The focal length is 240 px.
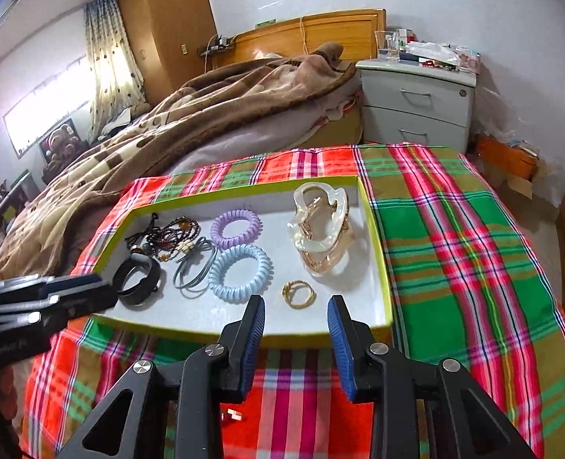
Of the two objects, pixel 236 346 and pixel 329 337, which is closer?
pixel 236 346

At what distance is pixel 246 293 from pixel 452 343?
0.510 feet

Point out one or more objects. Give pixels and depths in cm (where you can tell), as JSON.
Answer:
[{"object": "grey flower hair tie", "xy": [195, 267]}, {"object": "plaid cloth", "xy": [455, 253], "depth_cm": 17.0}, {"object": "blue coil tie", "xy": [241, 273]}, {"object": "purple coil tie", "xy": [237, 228]}, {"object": "black band", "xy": [137, 279]}, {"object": "dark bead bracelet", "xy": [173, 233]}]

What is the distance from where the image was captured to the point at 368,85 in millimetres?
690

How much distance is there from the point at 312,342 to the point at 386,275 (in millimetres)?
61

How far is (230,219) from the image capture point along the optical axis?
258 mm

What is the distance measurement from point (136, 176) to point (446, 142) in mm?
888

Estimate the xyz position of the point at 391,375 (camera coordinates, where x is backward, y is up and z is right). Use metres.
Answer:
(-0.059, -0.044, 0.033)

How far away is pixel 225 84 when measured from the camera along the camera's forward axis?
1.109 metres

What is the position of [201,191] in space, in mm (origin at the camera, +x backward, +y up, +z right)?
(-318, 52, -110)

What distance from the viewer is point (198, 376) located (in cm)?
6.2

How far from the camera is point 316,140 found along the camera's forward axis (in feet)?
2.374

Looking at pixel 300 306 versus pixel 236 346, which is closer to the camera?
pixel 236 346

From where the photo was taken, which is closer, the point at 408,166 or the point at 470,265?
the point at 470,265

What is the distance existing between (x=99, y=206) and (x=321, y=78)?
74.0 cm

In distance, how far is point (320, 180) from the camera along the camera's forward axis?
0.229 metres

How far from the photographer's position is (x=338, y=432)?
102mm

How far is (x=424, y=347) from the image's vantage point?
126 mm
